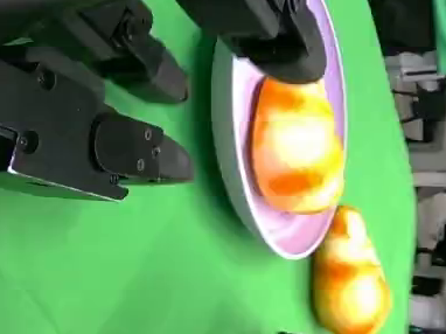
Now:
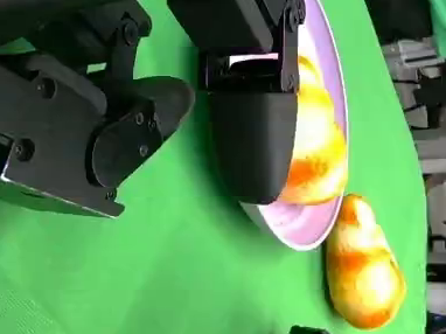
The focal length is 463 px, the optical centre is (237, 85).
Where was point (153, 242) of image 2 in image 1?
[146, 242]
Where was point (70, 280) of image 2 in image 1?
[62, 276]
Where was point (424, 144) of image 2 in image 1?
[417, 156]
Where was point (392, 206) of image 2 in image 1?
[383, 218]
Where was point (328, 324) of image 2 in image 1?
[312, 332]
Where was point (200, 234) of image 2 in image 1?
[192, 236]
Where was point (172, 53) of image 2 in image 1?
[178, 54]
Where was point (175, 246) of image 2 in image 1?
[167, 248]
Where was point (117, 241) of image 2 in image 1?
[111, 239]
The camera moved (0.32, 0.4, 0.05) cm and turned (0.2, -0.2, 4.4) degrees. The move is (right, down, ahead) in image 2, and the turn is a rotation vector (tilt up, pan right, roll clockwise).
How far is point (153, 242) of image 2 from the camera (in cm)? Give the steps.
Same point in image 1: (146, 242)
Lens distortion: small
Corrected for the turn = (146, 242) rotated by (-0.2, 0.2, -4.4) degrees = (160, 250)
Parallax in y = 250 − 242 = 8 px, too small to triangulate
Depth by eye ≈ 20.4 cm
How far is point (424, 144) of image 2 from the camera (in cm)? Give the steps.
Same point in image 1: (417, 156)
Lens distortion: small
Corrected for the turn = (417, 156) rotated by (-0.2, 0.2, -4.4) degrees = (424, 144)
Parallax in x = 424 − 424 = 0 px, too small to triangulate
Depth by eye ≈ 131.3 cm
